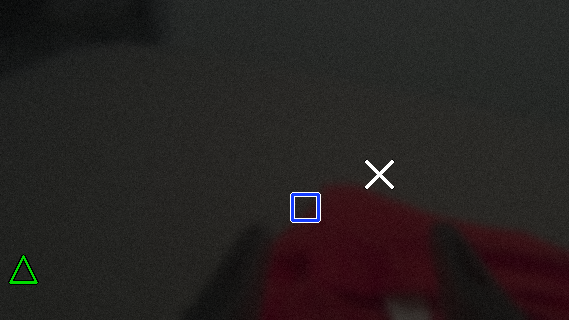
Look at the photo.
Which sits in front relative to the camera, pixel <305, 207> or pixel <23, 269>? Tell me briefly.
Pixel <23, 269> sits closer.
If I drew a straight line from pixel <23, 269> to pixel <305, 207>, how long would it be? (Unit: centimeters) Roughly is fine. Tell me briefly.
Approximately 15 centimetres.
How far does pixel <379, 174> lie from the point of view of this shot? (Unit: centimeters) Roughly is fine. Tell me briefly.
30 centimetres or so.
